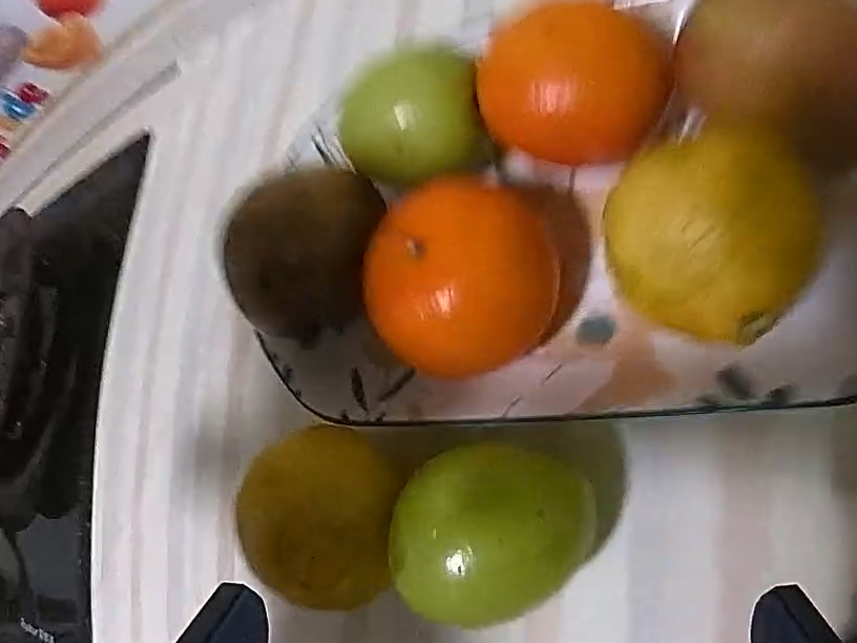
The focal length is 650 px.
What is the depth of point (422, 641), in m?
0.225
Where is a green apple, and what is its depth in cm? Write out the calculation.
Pixel: (490, 525)
Opposite edges: (393, 515), (584, 559)
Span in the image = sqrt((584 - 393)^2 + (559 - 515)^2) = 196 px
Real span: about 5.4 cm
Depth = focal length * real span / span in the image = 650 * 5.4 / 196 = 17.9 cm
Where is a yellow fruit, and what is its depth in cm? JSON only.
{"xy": [712, 222], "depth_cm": 13.6}
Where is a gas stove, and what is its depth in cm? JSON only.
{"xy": [13, 355], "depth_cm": 34.5}
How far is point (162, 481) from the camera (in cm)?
31.2
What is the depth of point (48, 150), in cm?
47.9
